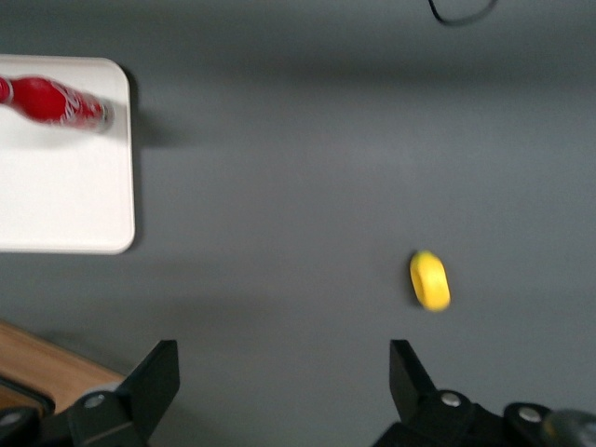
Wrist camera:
Input: Of the spot at (399, 351) and the spot at (276, 289), which one is farther from the camera?
Output: the spot at (276, 289)
Input: What's the camera depth reading for the tray located at (65, 201)? Roughly is fine.
Output: about 513 millimeters
Input: Which one is farther, camera-wise: the spot at (357, 411) or the spot at (87, 391)?
Output: the spot at (357, 411)
Input: Where along the depth axis is the spot at (218, 177), counting from the camera? Roughly is fine.
Output: about 519 millimeters
Input: Could you check if the lemon located at (428, 279) is closer to the camera than 1000 millimeters?
Output: yes
Input: How much distance lies between the spot at (357, 411) and the spot at (196, 266), point to point? Roughly is fine.
Output: about 351 millimeters
Input: camera to the spot at (196, 266) distance pls
Roughly is fine.
Output: about 538 millimeters
